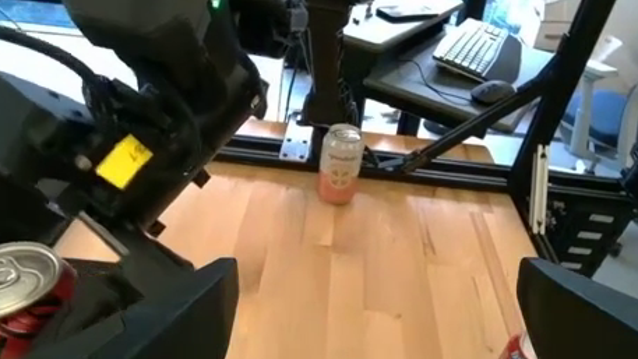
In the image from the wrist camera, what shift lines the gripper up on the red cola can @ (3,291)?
Left by 183 millimeters / down by 71 millimeters.
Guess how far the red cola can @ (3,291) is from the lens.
234 millimeters.
